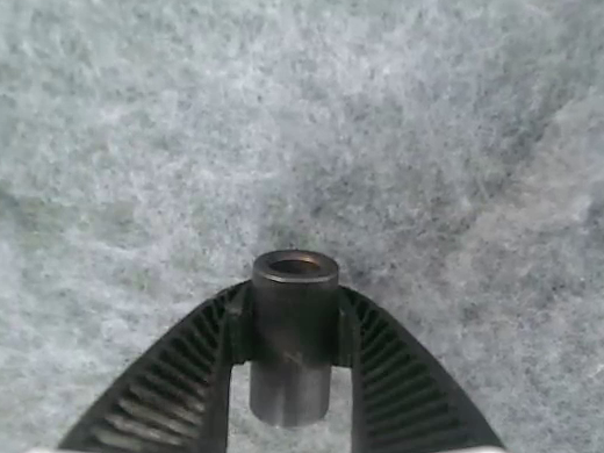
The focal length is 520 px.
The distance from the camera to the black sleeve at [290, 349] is 11.0cm.
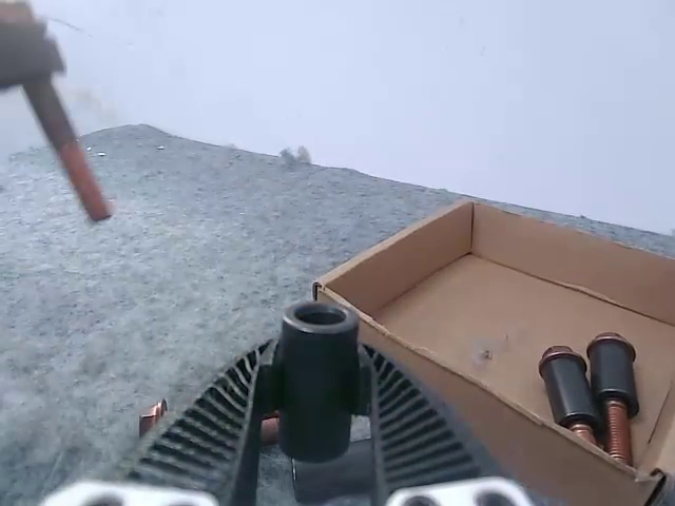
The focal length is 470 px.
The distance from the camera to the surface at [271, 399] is 11.0cm.
